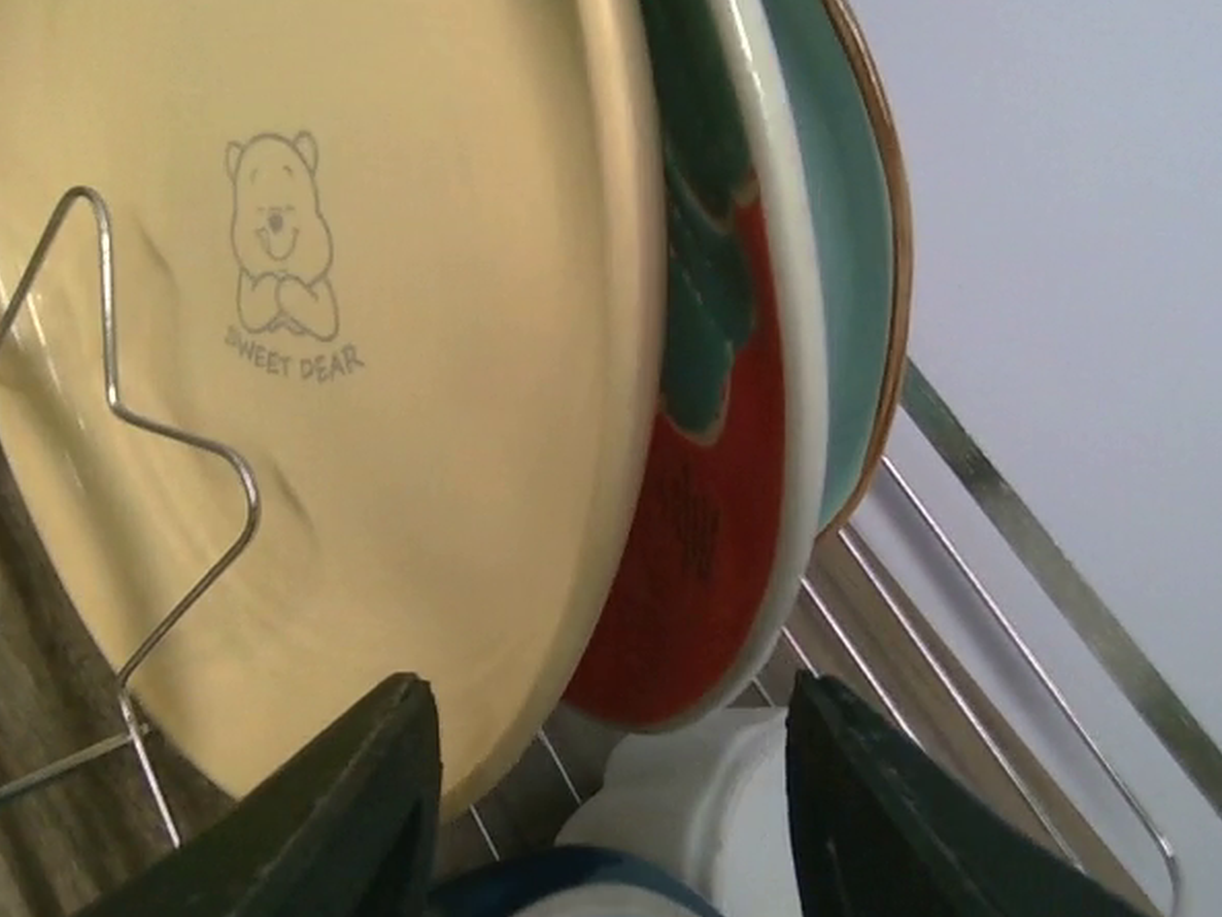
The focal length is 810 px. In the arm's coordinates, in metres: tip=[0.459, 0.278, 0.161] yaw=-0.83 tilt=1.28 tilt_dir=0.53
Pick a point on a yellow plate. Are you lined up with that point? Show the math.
Yellow plate: pixel (367, 153)
Where the gripper would land if it went straight down: (541, 768)
Offset right in the image ≈ -0.051 m
Offset up in the image ≈ 0.076 m
Image right, in the arm's axes = (cos(yaw), sin(yaw)) = (cos(-0.83), sin(-0.83)) = (0.675, -0.738)
Image up, in the arm's axes = (-sin(yaw), cos(yaw)) = (0.738, 0.675)
Move = offset right · image right + offset up · image up = -0.051 · (0.675, -0.738) + 0.076 · (0.738, 0.675) = (0.022, 0.089) m
Target = tip + move = (0.459, 0.278) + (0.022, 0.089) = (0.481, 0.367) m
Length of the move = √(0.022² + 0.089²) = 0.092 m
Lined up (within 0.02 m)? 0.092 ≥ 0.02, so no
